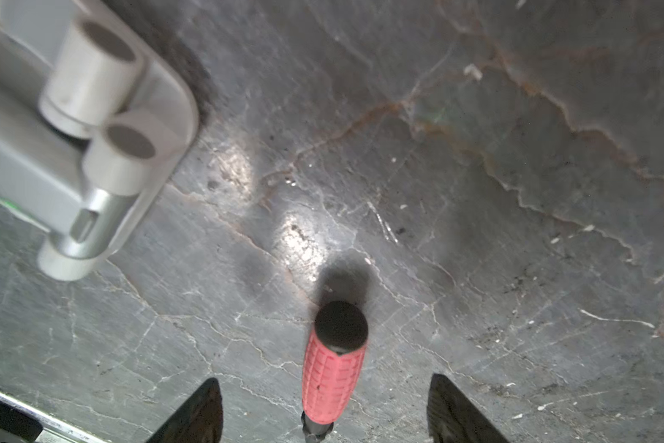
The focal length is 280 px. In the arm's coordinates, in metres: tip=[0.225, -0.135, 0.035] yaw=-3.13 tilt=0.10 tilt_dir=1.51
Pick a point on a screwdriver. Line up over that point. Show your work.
Screwdriver: pixel (338, 337)
Where the gripper would land: (322, 379)
Offset right in the image ≈ 0.005 m
Offset up in the image ≈ 0.017 m
Image right, in the arm's axes = (cos(yaw), sin(yaw)) = (cos(-3.13), sin(-3.13)) = (-1.000, -0.012)
Image up, in the arm's axes = (-sin(yaw), cos(yaw)) = (0.012, -1.000)
Move = offset right × image right + offset up × image up = 0.005 × (-1.000, -0.012) + 0.017 × (0.012, -1.000) = (-0.005, -0.017) m
Goal = tip + move = (0.225, -0.135) + (-0.005, -0.017) = (0.220, -0.152) m
Length of the move = √((-0.005)² + (-0.017)²) = 0.018 m
Already lined up (within 0.02 m)? 0.018 < 0.02, so yes
